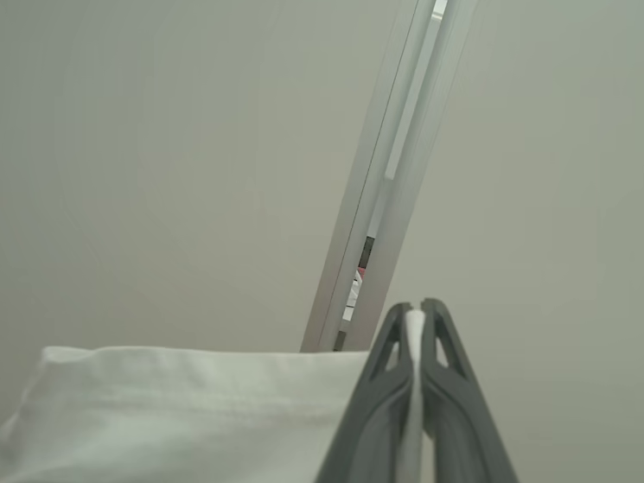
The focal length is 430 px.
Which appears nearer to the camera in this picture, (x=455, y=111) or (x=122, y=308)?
(x=455, y=111)

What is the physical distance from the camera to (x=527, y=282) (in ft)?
1.512

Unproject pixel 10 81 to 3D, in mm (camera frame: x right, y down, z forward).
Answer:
(-367, -192, 582)

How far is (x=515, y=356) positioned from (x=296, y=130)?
1.216 feet

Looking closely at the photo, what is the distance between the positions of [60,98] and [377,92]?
376mm

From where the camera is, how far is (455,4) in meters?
0.479

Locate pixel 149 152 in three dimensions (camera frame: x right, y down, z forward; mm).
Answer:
(-198, -105, 554)

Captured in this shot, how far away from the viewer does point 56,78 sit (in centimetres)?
57.1

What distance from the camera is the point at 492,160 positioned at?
470 mm

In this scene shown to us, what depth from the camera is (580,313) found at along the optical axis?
445mm

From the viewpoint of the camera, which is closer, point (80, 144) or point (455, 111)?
point (455, 111)

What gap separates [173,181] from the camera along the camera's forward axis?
55.1cm

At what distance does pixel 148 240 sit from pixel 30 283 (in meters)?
0.160

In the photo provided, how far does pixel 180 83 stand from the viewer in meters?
0.542

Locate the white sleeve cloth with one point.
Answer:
(173, 424)

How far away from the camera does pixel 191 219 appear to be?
1.803ft

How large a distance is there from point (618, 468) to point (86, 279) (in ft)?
2.215
